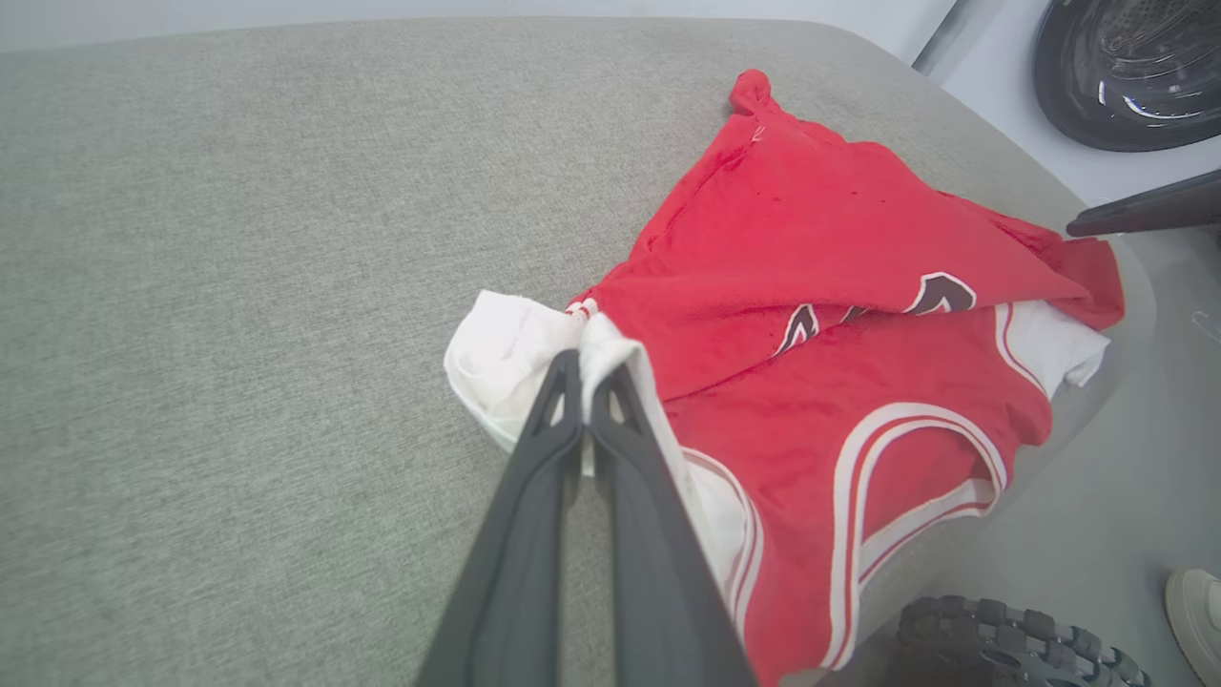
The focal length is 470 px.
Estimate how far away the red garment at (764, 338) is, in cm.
24.4
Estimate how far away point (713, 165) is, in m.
0.293
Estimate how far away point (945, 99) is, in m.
0.500
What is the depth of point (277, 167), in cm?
23.5
